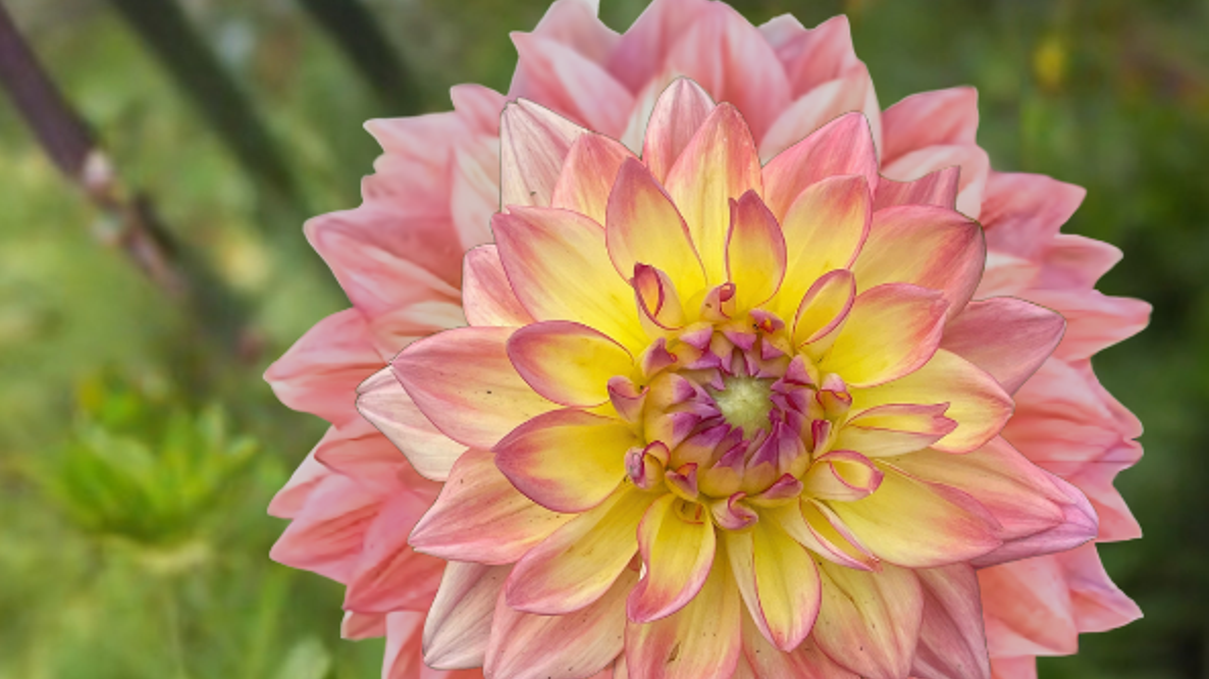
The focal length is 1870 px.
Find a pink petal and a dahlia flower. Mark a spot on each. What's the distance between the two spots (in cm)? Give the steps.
Pink petal: pixel (688, 651), depth ≈ 25.2 cm
Dahlia flower: pixel (710, 425), depth ≈ 25.7 cm
Difference in the image plane ≈ 3.1 cm
Depth difference = 25.7 − 25.2 = 0.5 cm
Distance = √(difference in the image plane² + depth difference²) = √(3.1² + 0.5²) = 3.1 cm
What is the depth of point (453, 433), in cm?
24.5
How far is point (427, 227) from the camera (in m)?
0.265
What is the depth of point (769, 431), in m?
0.255
